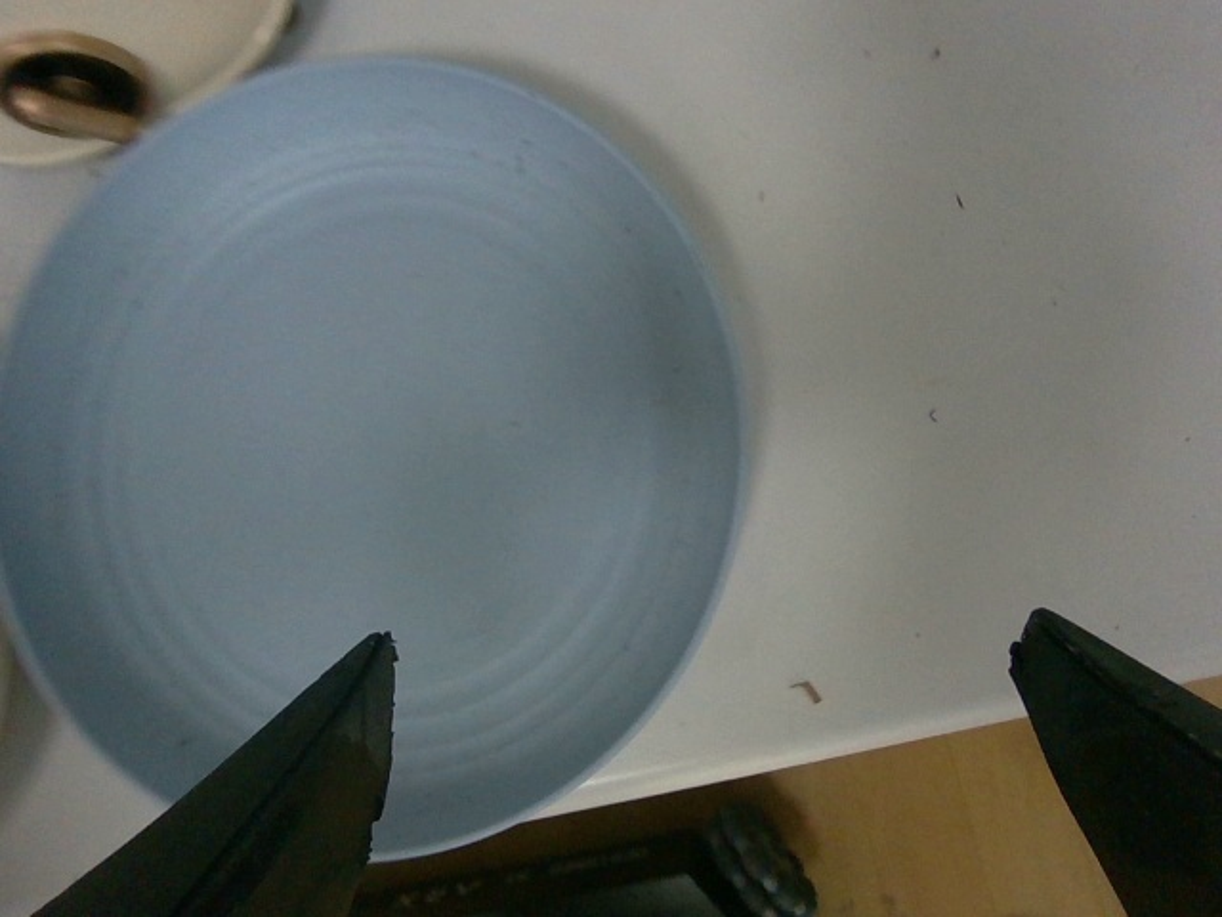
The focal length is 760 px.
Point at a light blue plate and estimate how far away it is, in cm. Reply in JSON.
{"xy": [371, 358], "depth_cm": 24.0}
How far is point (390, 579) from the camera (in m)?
0.233
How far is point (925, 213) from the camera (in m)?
0.231
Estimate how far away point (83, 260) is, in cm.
23.1
